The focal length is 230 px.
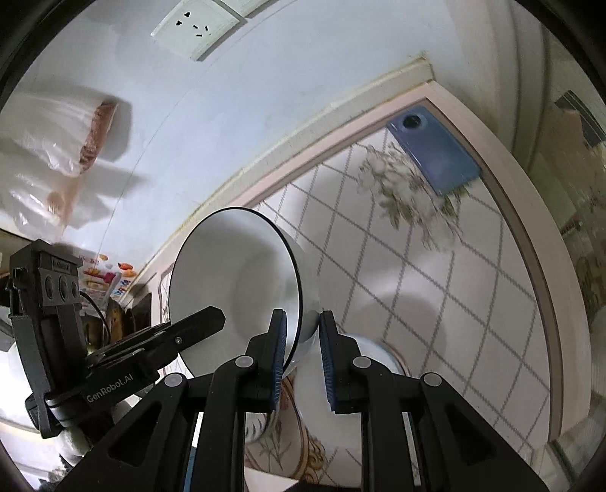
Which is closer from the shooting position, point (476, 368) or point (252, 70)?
point (476, 368)

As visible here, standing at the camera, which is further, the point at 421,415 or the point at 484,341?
the point at 484,341

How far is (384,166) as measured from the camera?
294mm

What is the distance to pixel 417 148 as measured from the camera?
10.31 inches

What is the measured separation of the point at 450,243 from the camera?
22.1 cm

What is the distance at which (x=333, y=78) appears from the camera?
0.930 feet

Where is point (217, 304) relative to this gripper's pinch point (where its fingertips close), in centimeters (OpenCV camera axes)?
(-6.5, 0.0, 3.9)

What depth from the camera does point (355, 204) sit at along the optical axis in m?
0.309

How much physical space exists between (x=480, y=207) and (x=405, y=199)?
9.8cm

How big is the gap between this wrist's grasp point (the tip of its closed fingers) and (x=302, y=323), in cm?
2.5

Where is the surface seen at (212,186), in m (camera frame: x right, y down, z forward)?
(-0.188, -0.148, 0.450)

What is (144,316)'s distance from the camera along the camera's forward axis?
706 millimetres

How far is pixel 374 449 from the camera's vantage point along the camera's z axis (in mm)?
40

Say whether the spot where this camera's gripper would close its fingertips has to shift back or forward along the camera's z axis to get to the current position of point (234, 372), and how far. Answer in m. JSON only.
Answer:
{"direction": "back", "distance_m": 0.060}

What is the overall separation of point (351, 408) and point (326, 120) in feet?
1.311

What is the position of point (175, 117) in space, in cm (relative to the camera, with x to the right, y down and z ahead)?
(-20.0, -22.1, 28.2)

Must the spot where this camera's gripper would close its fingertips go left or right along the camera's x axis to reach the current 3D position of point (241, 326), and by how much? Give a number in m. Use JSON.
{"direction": "left", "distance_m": 0.048}

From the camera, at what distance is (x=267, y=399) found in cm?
6.4

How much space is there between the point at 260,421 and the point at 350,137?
0.460 meters

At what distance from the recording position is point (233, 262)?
16.4 cm

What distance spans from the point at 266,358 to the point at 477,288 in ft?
0.741

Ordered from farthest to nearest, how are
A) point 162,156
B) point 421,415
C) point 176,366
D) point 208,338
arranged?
point 176,366, point 162,156, point 208,338, point 421,415

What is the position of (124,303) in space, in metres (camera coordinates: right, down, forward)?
(-0.887, 0.235, 0.900)

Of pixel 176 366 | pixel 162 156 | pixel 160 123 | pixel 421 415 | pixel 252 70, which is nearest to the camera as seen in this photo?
pixel 421 415

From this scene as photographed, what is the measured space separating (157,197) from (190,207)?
8.6 cm

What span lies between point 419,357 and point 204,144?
0.448m

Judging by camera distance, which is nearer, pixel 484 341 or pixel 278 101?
pixel 484 341
